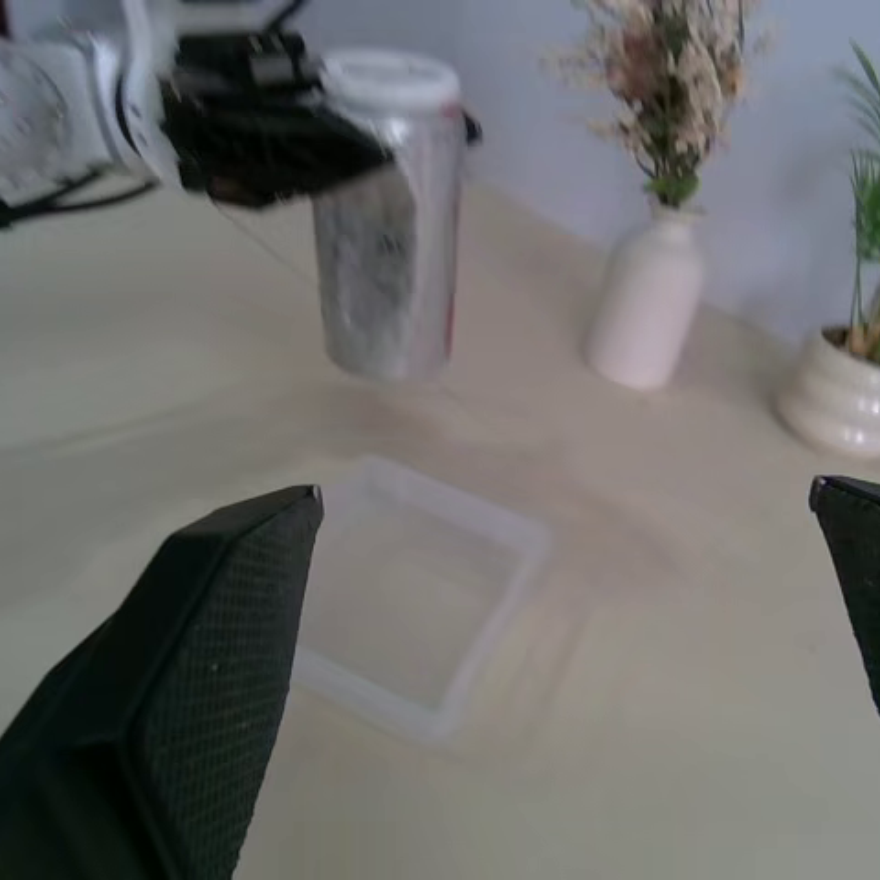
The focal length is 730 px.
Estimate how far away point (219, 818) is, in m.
0.067
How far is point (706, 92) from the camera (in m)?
0.438
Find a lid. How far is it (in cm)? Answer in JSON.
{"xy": [389, 81], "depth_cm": 27.8}
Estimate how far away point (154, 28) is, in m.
0.268
